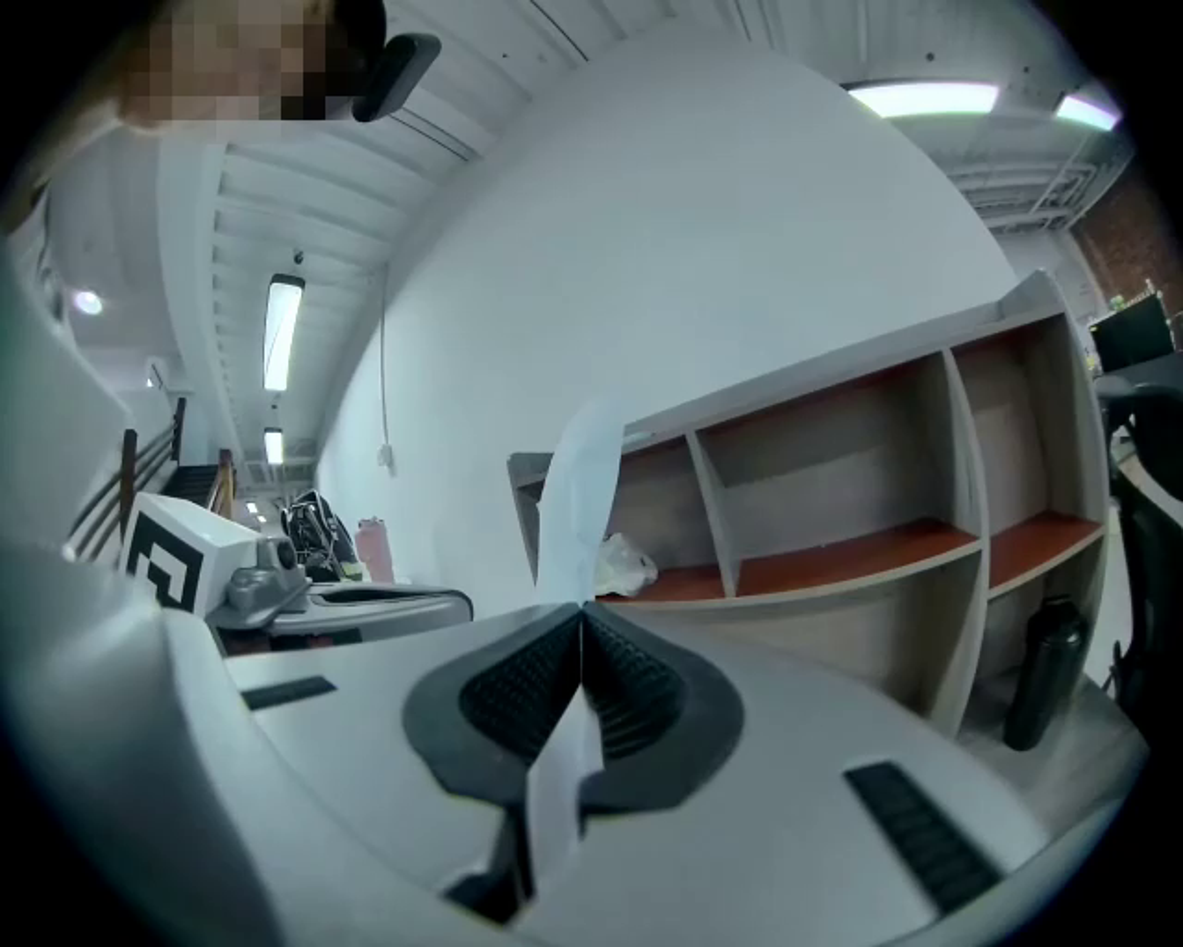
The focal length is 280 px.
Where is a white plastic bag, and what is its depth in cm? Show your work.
Position in the image: (625, 570)
Edges: (625, 594), (628, 540)
Span in pixels = sqrt((628 - 625)**2 + (594 - 540)**2) = 54 px
True span ~ 7.8 cm
Depth = focal length * true span / span in pixels = 280 * 7.8 / 54 = 40.4 cm
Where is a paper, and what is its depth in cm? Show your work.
Position in the image: (568, 485)
Edges: (544, 493), (611, 507)
Span in pixels = sqrt((611 - 544)**2 + (507 - 493)**2) = 68 px
True span ~ 3.3 cm
Depth = focal length * true span / span in pixels = 280 * 3.3 / 68 = 13.6 cm
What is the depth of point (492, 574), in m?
0.774
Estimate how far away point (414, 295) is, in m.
1.003
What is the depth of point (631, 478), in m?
0.502
